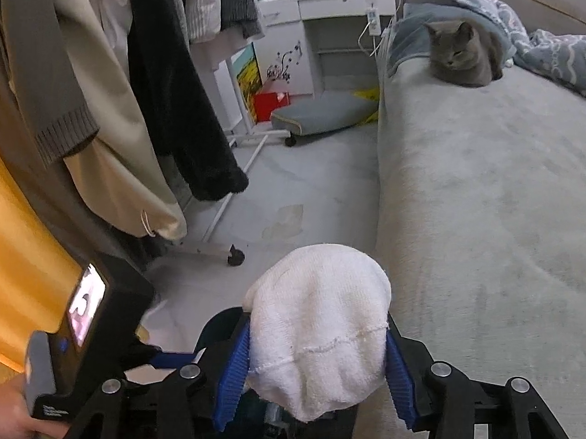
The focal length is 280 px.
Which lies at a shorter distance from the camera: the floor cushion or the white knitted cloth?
The white knitted cloth
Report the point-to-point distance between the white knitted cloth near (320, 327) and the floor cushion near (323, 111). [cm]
124.1 centimeters
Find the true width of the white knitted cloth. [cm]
5.2 centimeters
